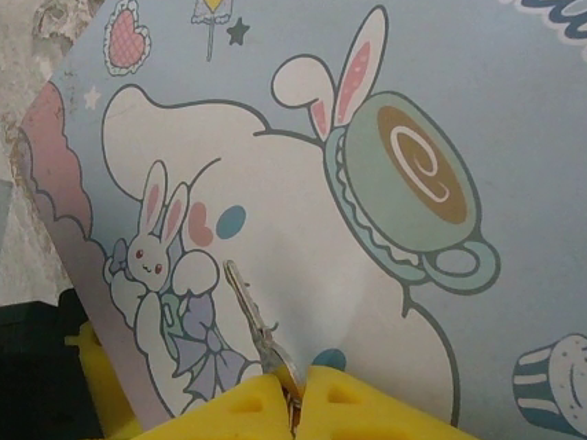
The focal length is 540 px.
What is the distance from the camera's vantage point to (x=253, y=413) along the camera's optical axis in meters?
0.078

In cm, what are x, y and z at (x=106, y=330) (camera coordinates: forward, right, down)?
(14.5, -5.0, 3.0)

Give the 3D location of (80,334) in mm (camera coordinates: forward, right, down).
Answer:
(147, -58, 31)

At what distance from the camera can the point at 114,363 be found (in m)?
0.143

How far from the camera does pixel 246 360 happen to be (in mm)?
112

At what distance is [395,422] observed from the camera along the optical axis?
0.243 ft

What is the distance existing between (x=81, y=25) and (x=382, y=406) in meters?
0.245

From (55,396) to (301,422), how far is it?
9.8 cm

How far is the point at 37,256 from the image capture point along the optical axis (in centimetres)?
25.8

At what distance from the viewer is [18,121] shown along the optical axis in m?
0.276

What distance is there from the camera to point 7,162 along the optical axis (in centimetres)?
27.7

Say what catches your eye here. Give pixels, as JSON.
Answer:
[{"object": "tin", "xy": [506, 146]}, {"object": "key", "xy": [248, 314]}]

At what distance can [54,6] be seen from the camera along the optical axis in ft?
0.884

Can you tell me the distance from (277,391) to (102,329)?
0.077 m
